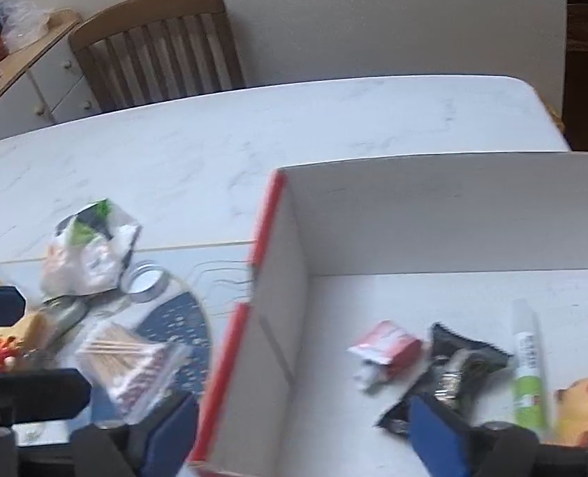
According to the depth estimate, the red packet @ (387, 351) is 31 cm from the camera.
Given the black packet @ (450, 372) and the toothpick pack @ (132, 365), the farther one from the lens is the toothpick pack.
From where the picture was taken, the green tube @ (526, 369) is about 29 cm away.
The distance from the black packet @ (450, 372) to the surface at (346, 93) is 42 cm.
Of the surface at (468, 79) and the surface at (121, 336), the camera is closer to the surface at (121, 336).
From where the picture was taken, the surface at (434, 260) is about 37 cm away.
